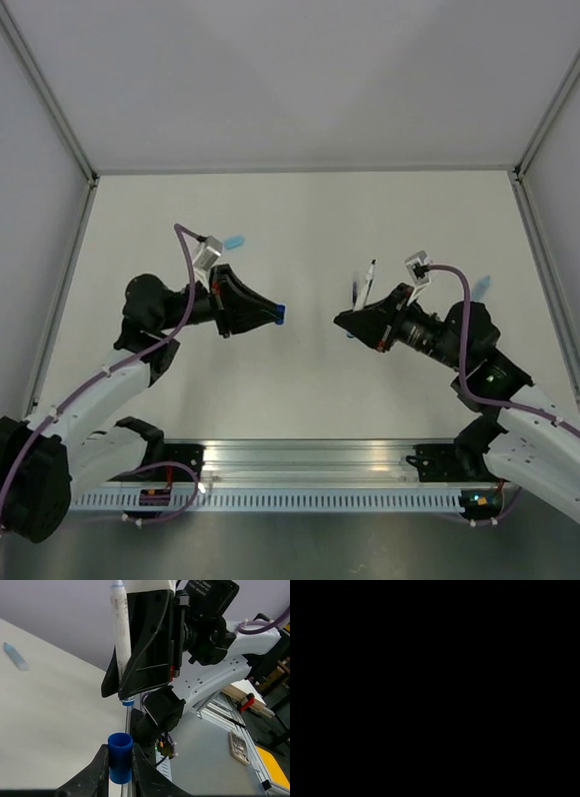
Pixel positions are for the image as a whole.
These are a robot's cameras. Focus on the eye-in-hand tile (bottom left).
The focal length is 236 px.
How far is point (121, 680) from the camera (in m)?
0.228
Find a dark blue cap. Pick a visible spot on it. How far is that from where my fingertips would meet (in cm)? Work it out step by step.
Where the fingertips would meet: at (119, 749), depth ~ 14.9 cm
Dark blue cap: at (120, 748), depth ~ 13.2 cm
Forward = object depth - fingertip depth = 13.2 - 14.9 = -1.7 cm
Right of the fingertips ~ 0.1 cm
Down from the fingertips ~ -0.3 cm
Total distance = sqrt(forward**2 + right**2 + down**2) = sqrt((-1.7)**2 + 0.1**2 + (-0.3)**2) = 1.7 cm
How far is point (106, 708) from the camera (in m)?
0.632
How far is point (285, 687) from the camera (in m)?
4.092
